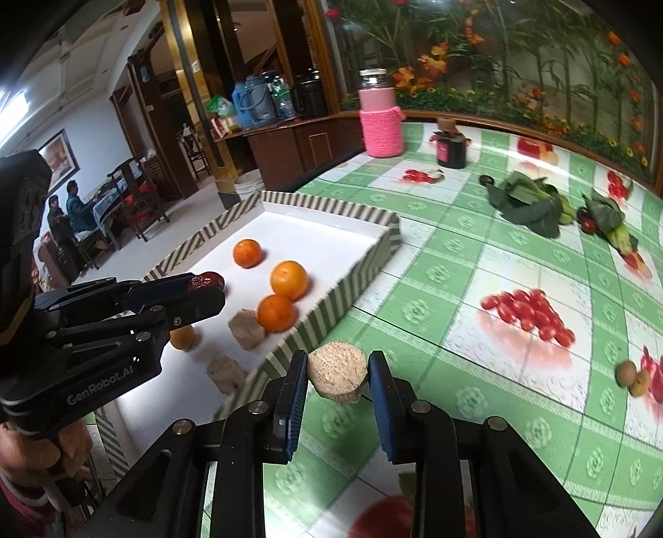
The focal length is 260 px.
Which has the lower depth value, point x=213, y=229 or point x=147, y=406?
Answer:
point x=147, y=406
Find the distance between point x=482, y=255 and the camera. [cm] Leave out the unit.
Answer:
22.5
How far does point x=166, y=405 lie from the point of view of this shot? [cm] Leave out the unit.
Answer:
17.1
